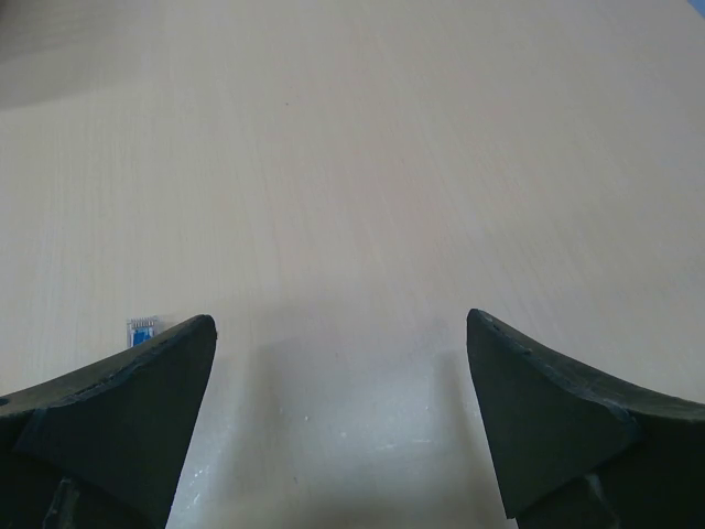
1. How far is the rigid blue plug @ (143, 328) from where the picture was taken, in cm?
Close to 17.3 centimeters.
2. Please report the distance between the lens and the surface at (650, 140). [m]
Around 0.216 meters.
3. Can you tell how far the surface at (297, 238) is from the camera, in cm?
It's 19.4 centimeters away.
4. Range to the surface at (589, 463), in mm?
Approximately 72 millimeters.
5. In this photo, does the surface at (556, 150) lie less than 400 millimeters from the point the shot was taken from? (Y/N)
Y
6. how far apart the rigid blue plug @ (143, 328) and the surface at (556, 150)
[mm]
~206 millimeters
